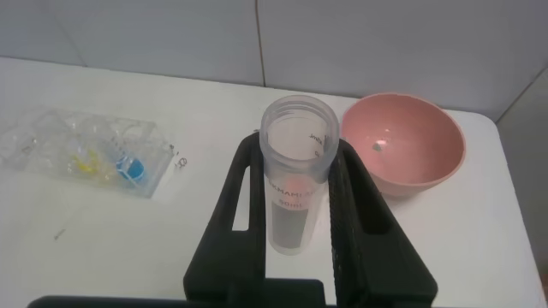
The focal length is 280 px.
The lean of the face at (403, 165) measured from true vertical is 81 degrees.
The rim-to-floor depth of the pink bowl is 68 millimetres.
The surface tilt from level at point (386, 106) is 72 degrees.
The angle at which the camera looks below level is 53 degrees.
